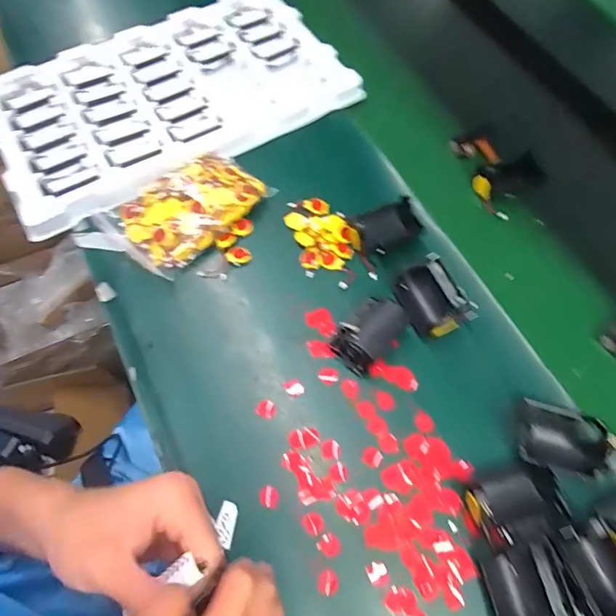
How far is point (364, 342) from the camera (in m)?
0.391
